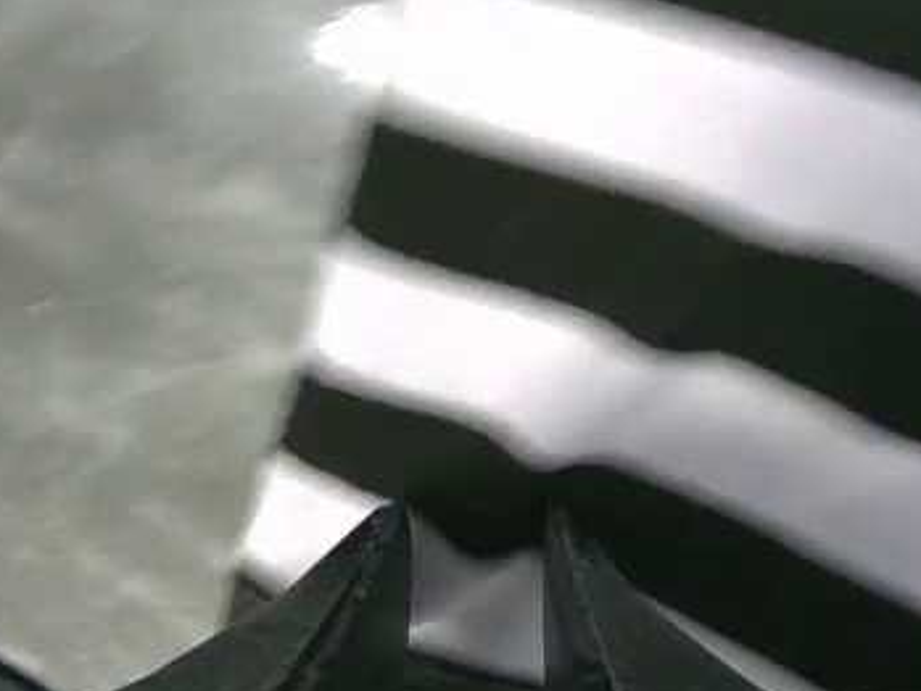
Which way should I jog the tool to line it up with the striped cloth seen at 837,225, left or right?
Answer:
right
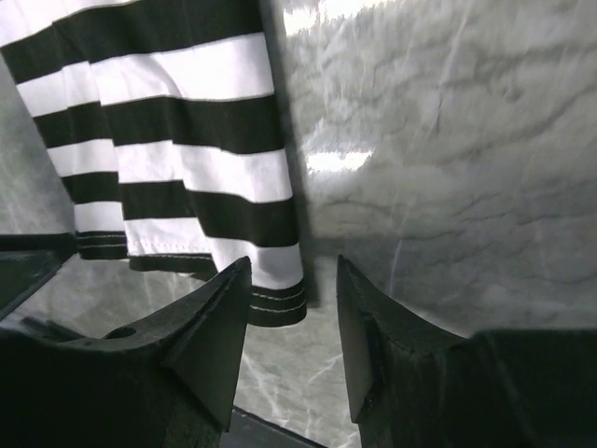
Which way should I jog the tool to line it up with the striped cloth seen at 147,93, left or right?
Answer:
left
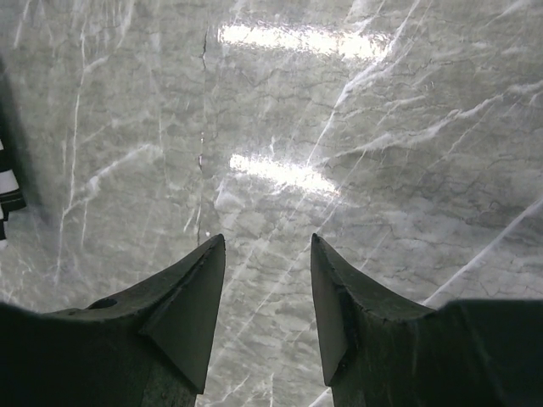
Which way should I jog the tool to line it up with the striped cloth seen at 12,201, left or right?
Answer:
left
